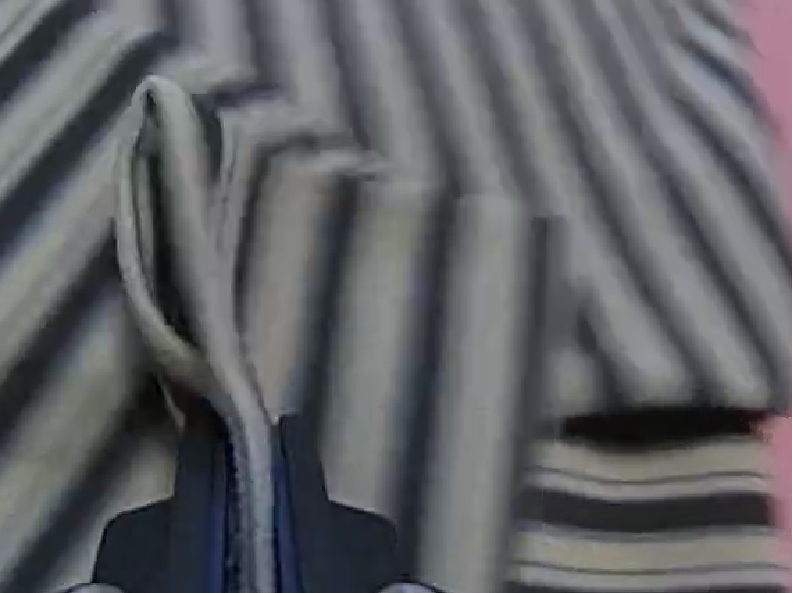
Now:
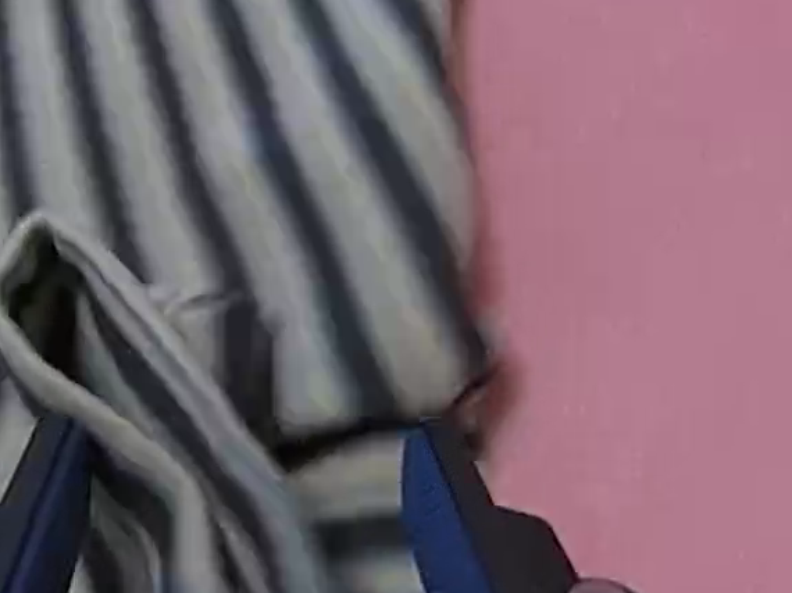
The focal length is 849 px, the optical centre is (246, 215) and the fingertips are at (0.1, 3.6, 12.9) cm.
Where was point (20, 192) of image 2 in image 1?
[353, 112]
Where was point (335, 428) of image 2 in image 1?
[669, 404]
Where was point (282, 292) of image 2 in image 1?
[614, 284]
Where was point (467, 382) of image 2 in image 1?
[767, 402]
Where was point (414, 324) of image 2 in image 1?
[730, 343]
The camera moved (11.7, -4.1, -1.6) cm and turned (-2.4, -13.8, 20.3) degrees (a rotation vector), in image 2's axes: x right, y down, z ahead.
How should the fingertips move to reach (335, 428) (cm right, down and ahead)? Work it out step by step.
Match in image 1: (669, 404)
Lens distortion: too large to triangulate
Estimated depth ≈ 13.9 cm
Right of the camera = (x - centre x) × depth / focal length = (335 - 246) × 13.9 / 849 = 1.5 cm
Down from the camera = (y - centre y) × depth / focal length = (428 - 215) × 13.9 / 849 = 3.5 cm
From the fingertips = (right, down, depth) - fingertips = (1.5, 3.5, 13.9) - (0.1, 3.6, 12.9) = (1.4, -0.1, 1.0) cm
Between the fingers? maybe
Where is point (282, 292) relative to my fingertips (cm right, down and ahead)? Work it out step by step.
Match in image 1: (614, 284)
Lens distortion: too large to triangulate
Estimated depth ≈ 15.2 cm
Right of the camera = (x - centre x) × depth / focal length = (282 - 246) × 15.2 / 849 = 0.6 cm
Down from the camera = (y - centre y) × depth / focal length = (292 - 215) × 15.2 / 849 = 1.4 cm
From the fingertips = (right, down, depth) - fingertips = (0.6, 1.4, 15.2) - (0.1, 3.6, 12.9) = (0.5, -2.2, 2.3) cm
Between the fingers? no
